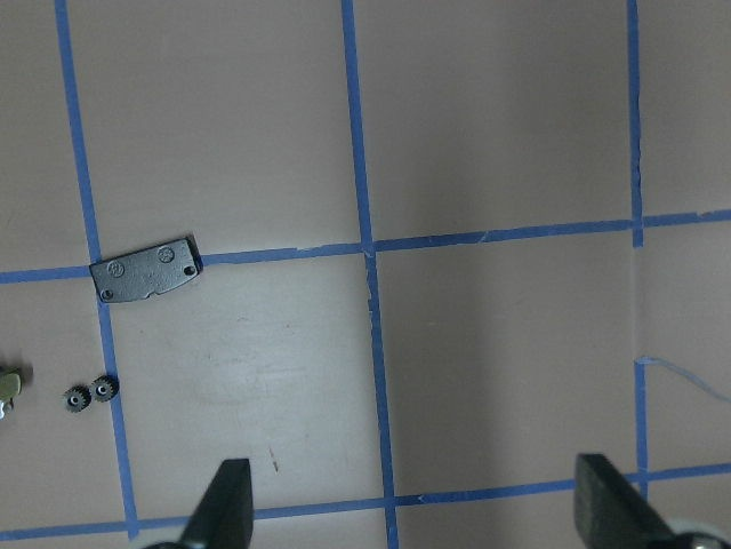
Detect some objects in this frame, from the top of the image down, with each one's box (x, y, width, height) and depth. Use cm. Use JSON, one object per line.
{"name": "dark gray metal plate", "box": [90, 238, 111, 65], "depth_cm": 46.0}
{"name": "small black gear", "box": [91, 375, 28, 28], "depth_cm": 46.8}
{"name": "small black gear", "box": [63, 385, 28, 28], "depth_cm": 47.3}

